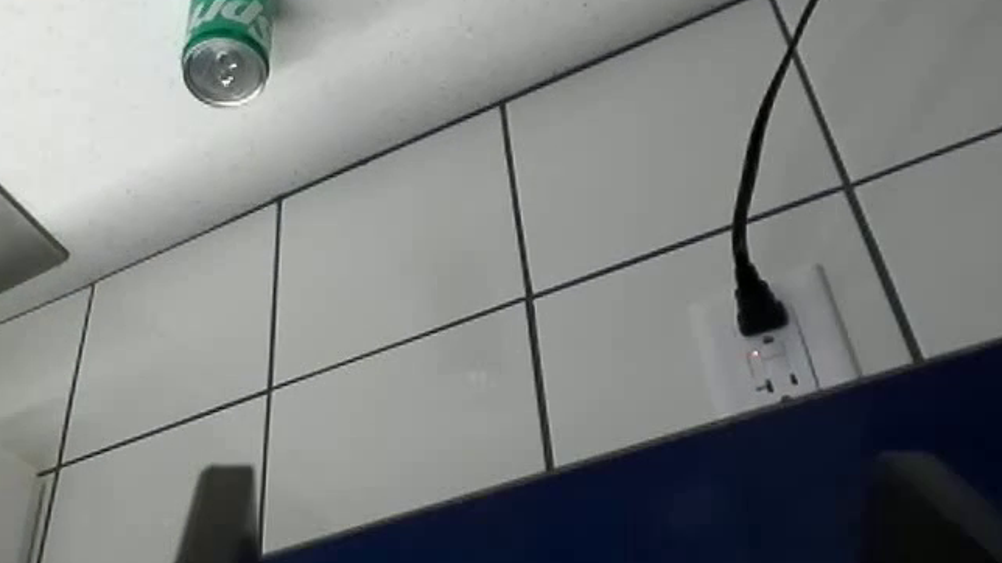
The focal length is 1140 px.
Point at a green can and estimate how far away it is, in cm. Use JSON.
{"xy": [231, 24], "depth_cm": 71.6}
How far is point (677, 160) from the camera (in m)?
0.73
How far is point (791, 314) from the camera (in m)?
0.62
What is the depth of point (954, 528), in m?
0.14
